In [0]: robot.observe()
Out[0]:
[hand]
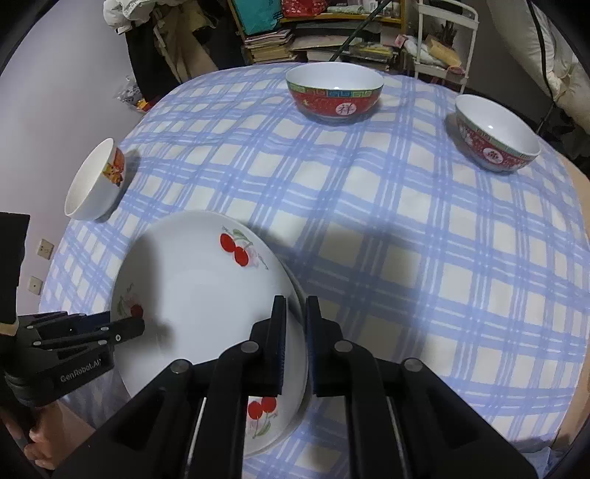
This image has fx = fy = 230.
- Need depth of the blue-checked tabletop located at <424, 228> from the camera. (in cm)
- Its depth is about 16.7 cm.
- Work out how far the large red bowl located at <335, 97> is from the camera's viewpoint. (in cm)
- The large red bowl located at <335, 97> sits about 18.4 cm away.
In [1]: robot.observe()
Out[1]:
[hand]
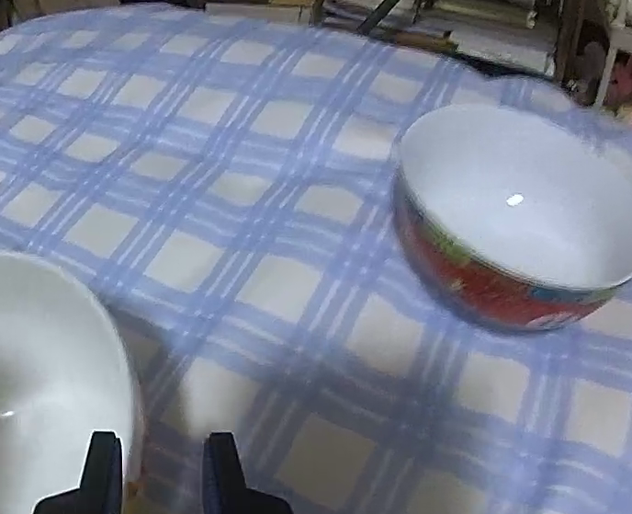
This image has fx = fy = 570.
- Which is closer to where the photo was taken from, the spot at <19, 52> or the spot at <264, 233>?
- Pretty sure it's the spot at <264, 233>.
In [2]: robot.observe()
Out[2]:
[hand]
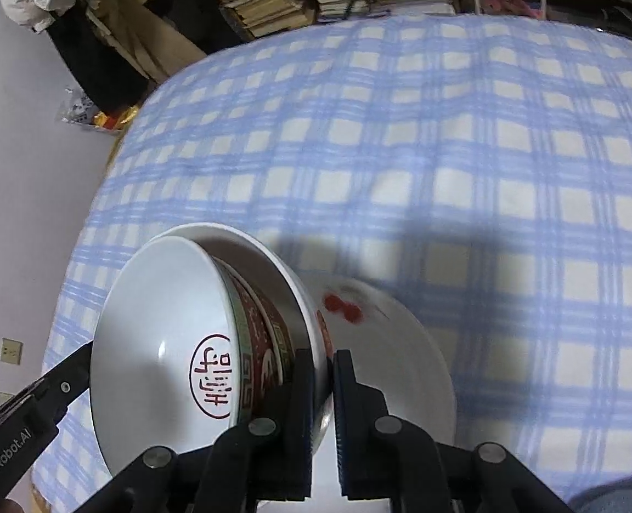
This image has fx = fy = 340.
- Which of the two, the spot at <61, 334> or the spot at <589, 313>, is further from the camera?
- It's the spot at <61, 334>.
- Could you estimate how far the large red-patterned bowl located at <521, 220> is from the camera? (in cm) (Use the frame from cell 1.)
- Close to 26.9 cm.
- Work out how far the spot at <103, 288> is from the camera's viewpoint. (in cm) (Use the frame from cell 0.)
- 20.9 cm or so.
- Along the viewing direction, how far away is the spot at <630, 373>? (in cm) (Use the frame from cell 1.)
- Somewhere near 21.6 cm.
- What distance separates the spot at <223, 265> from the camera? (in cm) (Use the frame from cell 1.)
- Around 25.1 cm.
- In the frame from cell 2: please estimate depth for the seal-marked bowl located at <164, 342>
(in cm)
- 16.0 cm, roughly.
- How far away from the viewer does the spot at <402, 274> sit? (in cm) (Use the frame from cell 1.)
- Its depth is about 24.9 cm.
